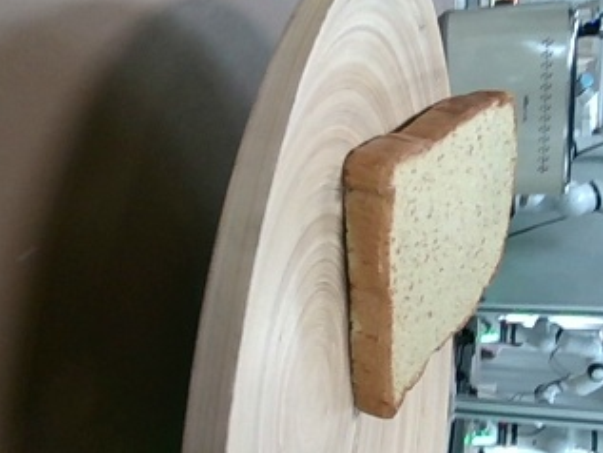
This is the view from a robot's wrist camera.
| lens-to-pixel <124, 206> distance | 184 millimeters. |
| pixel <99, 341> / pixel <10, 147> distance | 54 millimeters. |
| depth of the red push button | Not visible. |
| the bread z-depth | 253 millimeters. |
